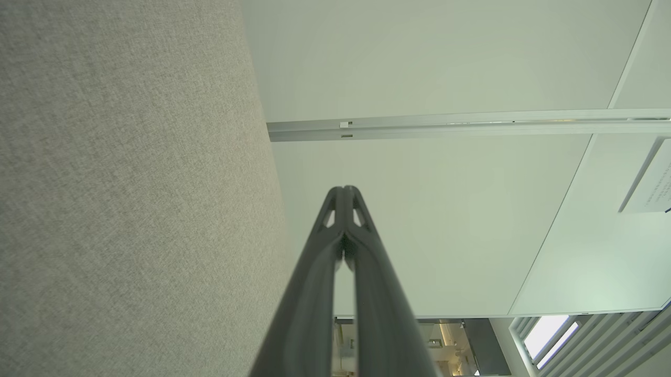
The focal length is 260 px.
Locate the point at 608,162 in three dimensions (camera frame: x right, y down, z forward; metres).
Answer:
(0.840, -0.047, 0.761)

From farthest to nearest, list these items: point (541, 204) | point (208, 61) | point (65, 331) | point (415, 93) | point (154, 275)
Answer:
point (541, 204) → point (415, 93) → point (208, 61) → point (154, 275) → point (65, 331)

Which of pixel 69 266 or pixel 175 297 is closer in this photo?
pixel 69 266

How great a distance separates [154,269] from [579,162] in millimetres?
1054

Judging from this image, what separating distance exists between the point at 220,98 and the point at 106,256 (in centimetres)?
17.8

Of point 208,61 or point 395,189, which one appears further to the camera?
point 395,189

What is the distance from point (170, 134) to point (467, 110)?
28.03 inches

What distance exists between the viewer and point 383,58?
64.3 cm

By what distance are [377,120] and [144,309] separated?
662 mm

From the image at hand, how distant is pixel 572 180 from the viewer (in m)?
0.795

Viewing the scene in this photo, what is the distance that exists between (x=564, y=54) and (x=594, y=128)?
0.807 feet

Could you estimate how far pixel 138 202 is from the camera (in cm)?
16.6

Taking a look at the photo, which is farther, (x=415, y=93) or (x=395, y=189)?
(x=395, y=189)

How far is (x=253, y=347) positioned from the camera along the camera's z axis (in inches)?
12.90

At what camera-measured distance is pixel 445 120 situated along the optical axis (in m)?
0.703

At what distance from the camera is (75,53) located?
0.126 metres

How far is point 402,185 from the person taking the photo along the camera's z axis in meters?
0.838

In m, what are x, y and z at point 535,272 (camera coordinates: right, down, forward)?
(0.793, 0.382, 1.002)

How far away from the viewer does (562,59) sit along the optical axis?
622 mm

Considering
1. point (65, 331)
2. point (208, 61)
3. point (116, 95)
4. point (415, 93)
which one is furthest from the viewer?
point (415, 93)

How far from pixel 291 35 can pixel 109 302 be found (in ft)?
2.128

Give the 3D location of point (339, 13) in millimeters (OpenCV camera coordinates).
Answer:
(5, -390, 600)

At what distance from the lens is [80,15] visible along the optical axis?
0.128 m
